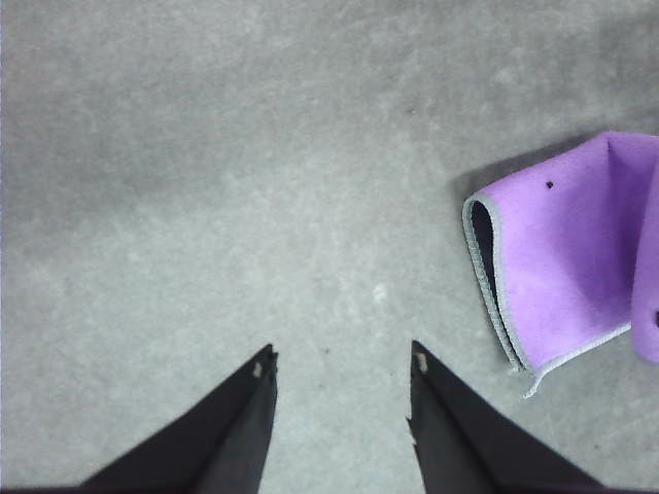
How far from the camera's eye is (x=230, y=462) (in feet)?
0.28

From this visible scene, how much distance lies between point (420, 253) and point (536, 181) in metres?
0.08

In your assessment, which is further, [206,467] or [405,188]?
[405,188]

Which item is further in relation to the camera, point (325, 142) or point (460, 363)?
point (460, 363)

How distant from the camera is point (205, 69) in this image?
23.4cm

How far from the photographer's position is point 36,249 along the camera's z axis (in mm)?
222

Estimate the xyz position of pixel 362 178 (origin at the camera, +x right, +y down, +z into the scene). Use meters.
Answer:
(0.011, -0.038, 0.259)

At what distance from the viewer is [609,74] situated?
294 mm

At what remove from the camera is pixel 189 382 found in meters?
0.24

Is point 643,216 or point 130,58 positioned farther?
point 643,216

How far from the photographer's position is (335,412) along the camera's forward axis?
0.27m

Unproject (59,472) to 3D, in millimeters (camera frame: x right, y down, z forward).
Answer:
(-141, 113, 232)

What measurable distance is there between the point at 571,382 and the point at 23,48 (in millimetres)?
358

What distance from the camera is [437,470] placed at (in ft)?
0.33

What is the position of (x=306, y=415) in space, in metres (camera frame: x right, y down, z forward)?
(-0.020, 0.095, 0.263)

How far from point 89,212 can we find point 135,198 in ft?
0.07

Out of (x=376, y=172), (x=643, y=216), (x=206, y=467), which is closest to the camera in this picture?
(x=206, y=467)

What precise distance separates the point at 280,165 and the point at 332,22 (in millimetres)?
80

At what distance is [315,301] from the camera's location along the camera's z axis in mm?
259

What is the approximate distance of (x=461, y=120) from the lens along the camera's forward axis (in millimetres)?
271

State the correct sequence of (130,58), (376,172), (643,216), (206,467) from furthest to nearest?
(643,216)
(376,172)
(130,58)
(206,467)

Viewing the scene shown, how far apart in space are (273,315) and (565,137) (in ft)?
0.68

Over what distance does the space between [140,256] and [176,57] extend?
0.328ft
